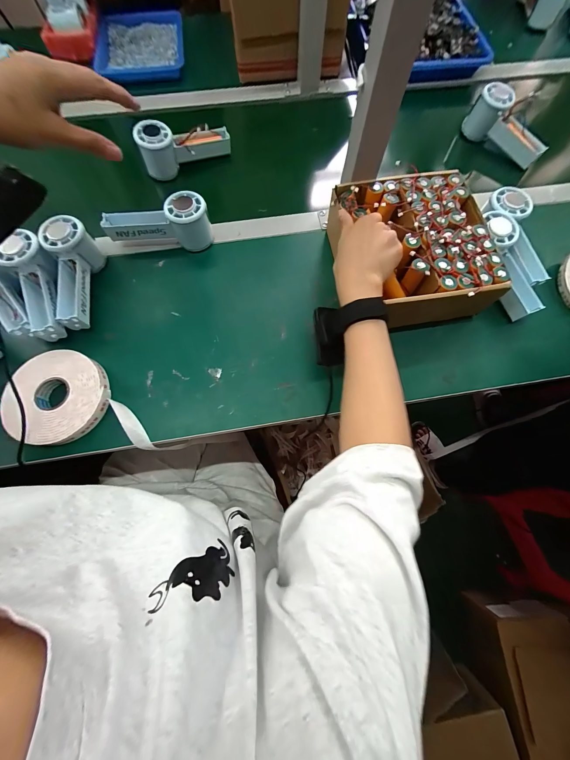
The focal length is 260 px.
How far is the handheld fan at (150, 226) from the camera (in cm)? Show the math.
Edge pixels: (102, 229), (207, 208)
Actual span ≈ 16.5 cm
Span in pixels = √((207 − 102)² + (229 − 208)²) = 107 px
Depth = focal length × actual span ÷ span in pixels = 260 × 16.5 ÷ 107 = 40.1 cm
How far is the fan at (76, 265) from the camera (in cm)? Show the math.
Edge pixels: (64, 215), (89, 328)
Actual span ≈ 16.3 cm
Span in pixels = √((89 − 64)² + (328 − 215)²) = 116 px
Depth = focal length × actual span ÷ span in pixels = 260 × 16.3 ÷ 116 = 36.5 cm
